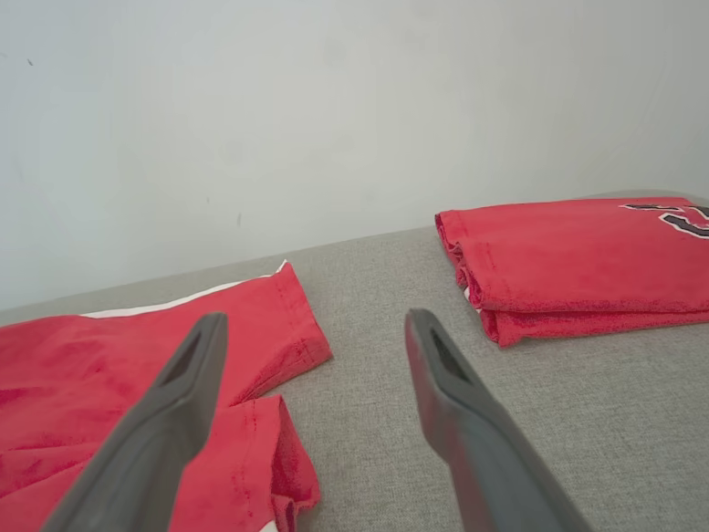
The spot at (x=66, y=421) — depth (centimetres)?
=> 25.1
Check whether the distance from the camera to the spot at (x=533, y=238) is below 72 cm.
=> yes
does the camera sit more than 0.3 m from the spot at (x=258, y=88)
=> yes
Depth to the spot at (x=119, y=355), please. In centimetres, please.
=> 29.4
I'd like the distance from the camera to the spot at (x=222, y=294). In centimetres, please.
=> 37.1
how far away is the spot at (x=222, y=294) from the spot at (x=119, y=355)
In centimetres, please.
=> 9.8
